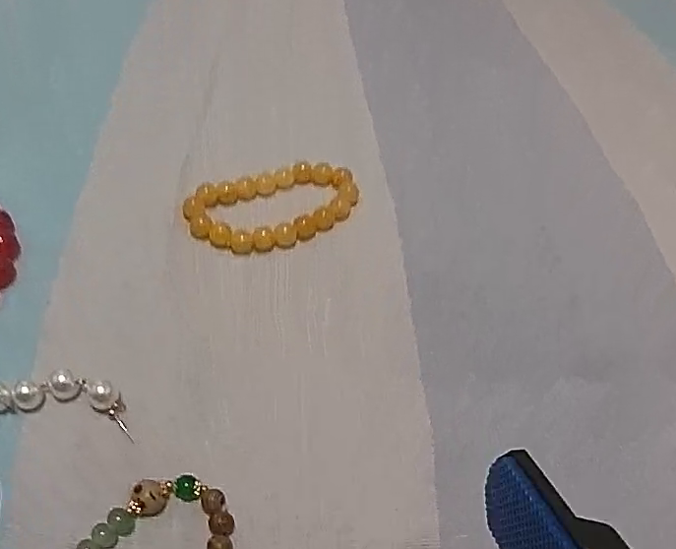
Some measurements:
> Could you figure out which of the point at column 130, row 222 and the point at column 655, row 454 is farther away? Tell me briefly.
The farther one is the point at column 130, row 222.
> What's the distance between the point at column 66, row 178 and the point at column 378, row 286? Tell me briefly.
Roughly 160 millimeters.
> In this picture, how far from the camera is the point at column 378, row 286? Tell me briefly.
It's roughly 253 millimeters from the lens.
